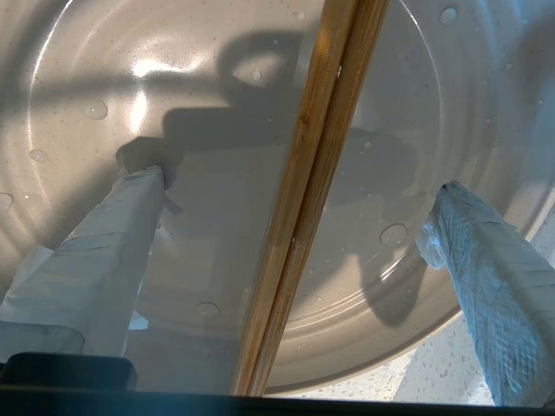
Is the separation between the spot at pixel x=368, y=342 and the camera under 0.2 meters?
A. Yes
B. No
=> A.
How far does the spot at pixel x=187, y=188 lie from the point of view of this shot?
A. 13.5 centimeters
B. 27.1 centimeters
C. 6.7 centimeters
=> A.
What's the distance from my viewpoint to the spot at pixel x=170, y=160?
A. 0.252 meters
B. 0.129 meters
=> B.
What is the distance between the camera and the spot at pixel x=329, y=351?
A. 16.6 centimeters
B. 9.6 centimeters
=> A.
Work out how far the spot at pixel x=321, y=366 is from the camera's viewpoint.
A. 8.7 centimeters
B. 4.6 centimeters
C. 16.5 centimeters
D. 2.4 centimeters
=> C.
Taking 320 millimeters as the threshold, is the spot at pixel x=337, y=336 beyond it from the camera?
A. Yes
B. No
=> B.
